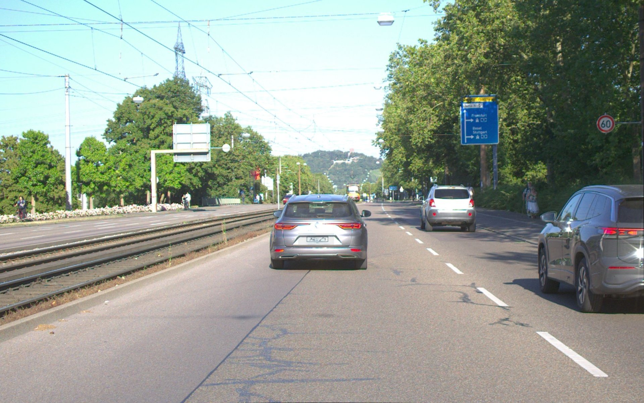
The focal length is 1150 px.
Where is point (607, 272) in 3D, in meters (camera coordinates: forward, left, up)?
(13.75, -3.44, -0.89)

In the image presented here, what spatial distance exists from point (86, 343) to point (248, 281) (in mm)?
8266

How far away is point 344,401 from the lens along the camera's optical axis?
8345mm

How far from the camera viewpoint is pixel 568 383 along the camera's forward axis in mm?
9373

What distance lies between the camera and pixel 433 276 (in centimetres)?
2111

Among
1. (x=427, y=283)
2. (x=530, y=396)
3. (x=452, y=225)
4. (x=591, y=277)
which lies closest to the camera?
(x=530, y=396)

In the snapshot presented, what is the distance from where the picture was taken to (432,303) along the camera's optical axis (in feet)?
52.5

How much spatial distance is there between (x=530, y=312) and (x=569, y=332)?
2.24 meters

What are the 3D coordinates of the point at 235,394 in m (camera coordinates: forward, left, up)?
(8.55, 0.63, -1.45)

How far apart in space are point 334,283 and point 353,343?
7661mm

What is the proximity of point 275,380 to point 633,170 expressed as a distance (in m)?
41.7

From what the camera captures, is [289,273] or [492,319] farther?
[289,273]

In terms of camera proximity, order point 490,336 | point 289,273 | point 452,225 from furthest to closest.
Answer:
1. point 452,225
2. point 289,273
3. point 490,336

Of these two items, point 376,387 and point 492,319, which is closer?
point 376,387

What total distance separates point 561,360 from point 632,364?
2.09 feet

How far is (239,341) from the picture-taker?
11595 mm

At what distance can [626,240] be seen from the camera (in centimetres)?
1316

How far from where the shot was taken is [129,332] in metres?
12.3

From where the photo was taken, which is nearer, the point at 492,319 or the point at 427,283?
the point at 492,319

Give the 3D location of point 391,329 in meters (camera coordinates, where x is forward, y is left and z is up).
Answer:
(12.55, -0.78, -1.44)

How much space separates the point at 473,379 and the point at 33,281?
13.8 meters

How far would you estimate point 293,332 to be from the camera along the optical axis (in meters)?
12.3

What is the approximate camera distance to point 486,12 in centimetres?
5493
